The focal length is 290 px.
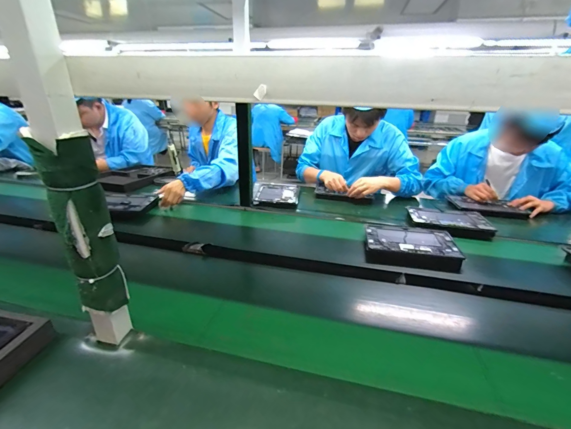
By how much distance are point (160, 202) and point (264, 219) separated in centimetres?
41.6

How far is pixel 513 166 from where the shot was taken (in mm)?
1199

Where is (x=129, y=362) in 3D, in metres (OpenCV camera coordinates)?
(-0.262, 0.248, 0.479)

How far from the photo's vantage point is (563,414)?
41.1cm

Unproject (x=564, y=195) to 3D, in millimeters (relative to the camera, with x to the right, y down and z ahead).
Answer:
(1097, -76, 1125)

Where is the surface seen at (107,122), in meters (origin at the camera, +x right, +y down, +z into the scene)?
(-1.000, -0.514, 1.604)

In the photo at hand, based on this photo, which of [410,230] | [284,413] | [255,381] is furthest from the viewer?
[410,230]

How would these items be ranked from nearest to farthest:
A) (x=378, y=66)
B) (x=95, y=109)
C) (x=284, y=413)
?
(x=378, y=66) → (x=284, y=413) → (x=95, y=109)

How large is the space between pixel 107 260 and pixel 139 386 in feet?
0.664

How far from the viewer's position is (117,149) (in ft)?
5.330

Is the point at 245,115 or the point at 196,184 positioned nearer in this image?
the point at 245,115

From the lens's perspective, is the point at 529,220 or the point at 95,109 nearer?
the point at 529,220

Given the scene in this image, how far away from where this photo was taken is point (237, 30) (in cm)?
87.8

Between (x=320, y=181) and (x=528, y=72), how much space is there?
41.94 inches

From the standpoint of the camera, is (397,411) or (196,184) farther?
(196,184)

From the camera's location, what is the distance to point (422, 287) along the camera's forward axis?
2.279 feet

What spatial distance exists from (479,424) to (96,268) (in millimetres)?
598

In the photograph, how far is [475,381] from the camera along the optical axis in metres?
0.453

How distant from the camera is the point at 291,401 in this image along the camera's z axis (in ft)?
1.395

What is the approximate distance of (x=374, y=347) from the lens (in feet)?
1.672

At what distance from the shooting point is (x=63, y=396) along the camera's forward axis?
0.427m

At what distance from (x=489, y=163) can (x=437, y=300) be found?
0.867 meters

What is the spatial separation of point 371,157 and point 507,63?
109.3 cm
